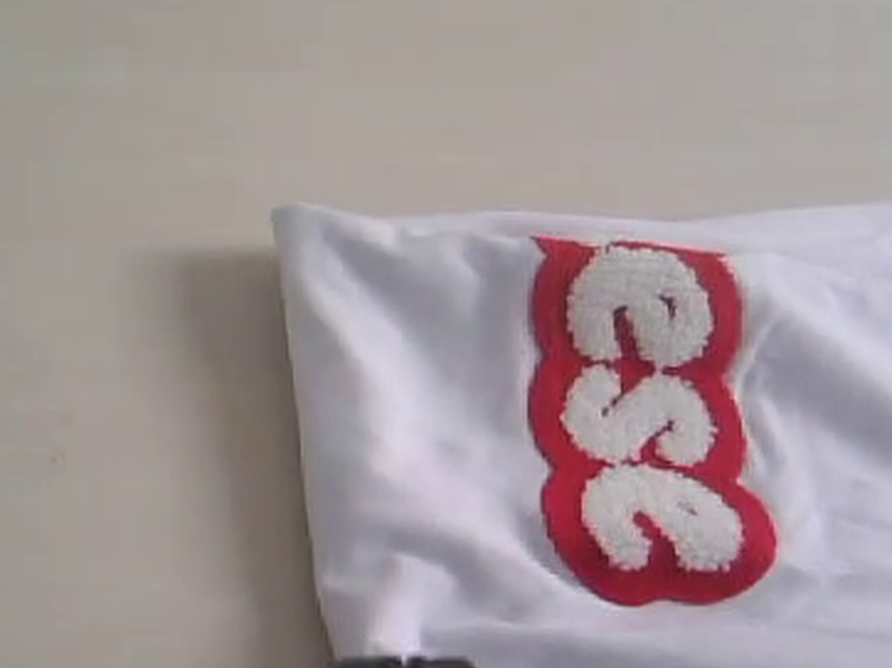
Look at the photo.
If a hook dragged the red logo horizontally until it reached the nearer side edge of the picture, would it move right or left?
Answer: Right.
To get rid of the red logo with a single half-width crop, which side should I cut away, left or right?
Answer: Right.
With pixel x increasing to the right, is the image centre's x minus the white T-shirt seen at column 787, row 533's x-coordinate negative or positive?
Answer: Negative.
